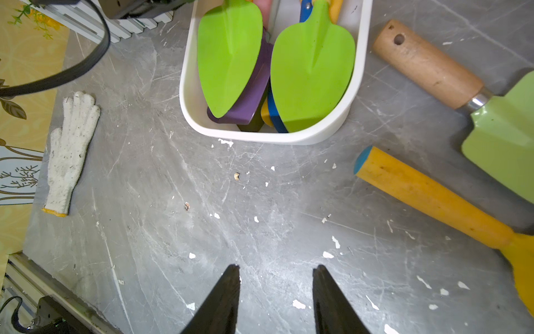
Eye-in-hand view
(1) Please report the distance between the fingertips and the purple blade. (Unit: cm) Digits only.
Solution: 14.3
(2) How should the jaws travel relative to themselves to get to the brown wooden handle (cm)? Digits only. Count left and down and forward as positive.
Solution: -11.4, -9.0, 9.3
